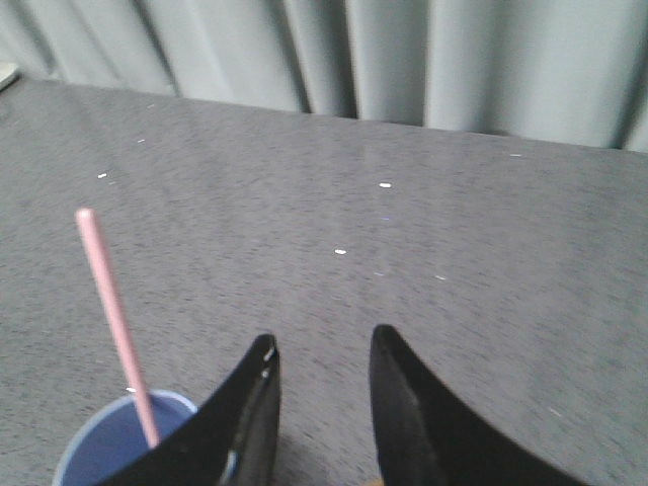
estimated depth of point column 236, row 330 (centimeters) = 42
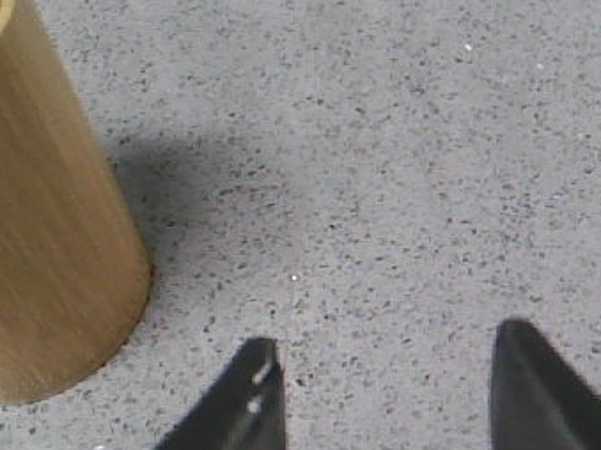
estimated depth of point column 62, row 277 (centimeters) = 26
